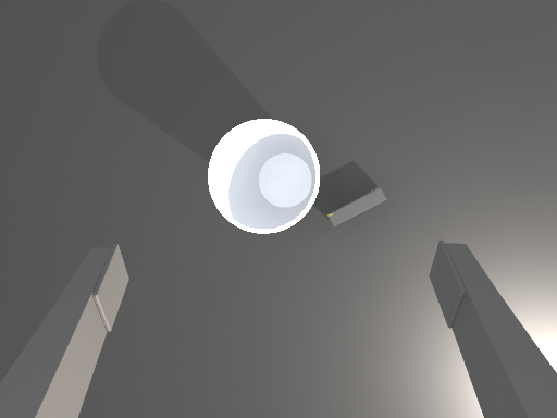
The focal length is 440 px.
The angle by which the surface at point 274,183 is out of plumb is 90°.
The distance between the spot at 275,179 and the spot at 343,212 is 7cm.
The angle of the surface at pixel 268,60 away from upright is 90°.
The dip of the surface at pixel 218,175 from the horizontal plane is 83°.
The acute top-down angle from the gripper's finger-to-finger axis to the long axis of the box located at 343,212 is 27°.
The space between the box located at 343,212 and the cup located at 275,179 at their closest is 2cm.
